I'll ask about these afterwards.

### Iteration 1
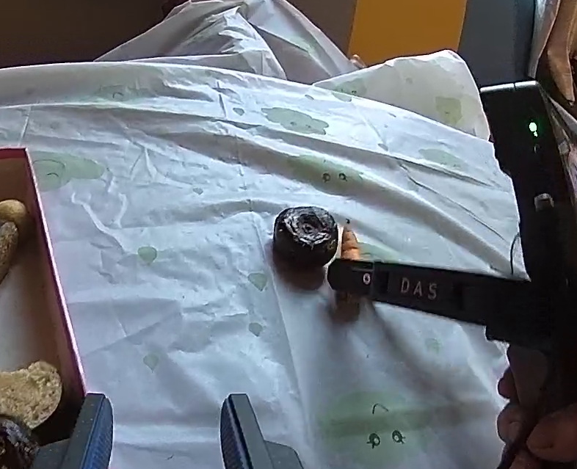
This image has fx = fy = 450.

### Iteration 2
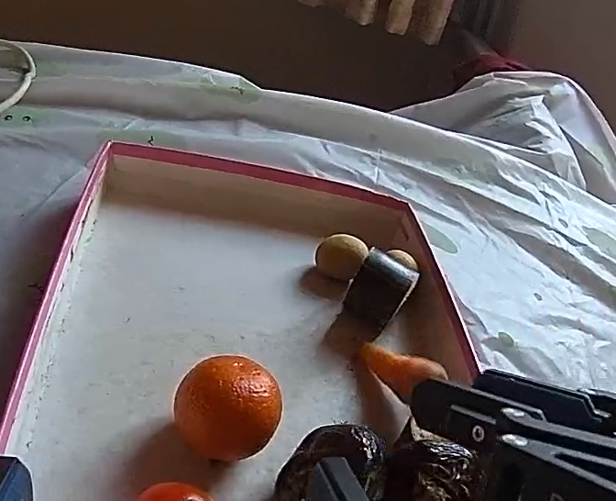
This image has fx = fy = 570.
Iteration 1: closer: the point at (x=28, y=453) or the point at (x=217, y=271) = point at (x=28, y=453)
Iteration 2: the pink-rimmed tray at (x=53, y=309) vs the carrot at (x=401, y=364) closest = pink-rimmed tray
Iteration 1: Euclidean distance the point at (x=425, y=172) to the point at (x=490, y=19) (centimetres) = 112.1
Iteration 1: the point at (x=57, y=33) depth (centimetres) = 99.5
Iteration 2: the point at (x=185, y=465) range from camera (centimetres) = 19.5
